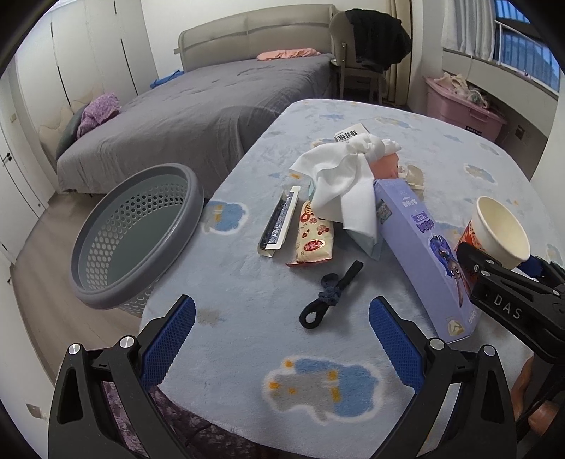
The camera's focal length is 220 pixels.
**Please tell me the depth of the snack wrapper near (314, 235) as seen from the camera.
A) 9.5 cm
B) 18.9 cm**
B

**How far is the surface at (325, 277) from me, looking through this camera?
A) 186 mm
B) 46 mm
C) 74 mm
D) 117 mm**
A

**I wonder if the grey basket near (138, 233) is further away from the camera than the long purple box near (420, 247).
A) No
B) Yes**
B

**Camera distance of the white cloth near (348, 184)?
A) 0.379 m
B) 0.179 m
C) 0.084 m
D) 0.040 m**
B

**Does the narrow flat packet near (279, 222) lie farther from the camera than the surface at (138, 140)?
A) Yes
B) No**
B

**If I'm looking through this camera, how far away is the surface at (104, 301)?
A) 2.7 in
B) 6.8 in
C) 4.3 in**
B

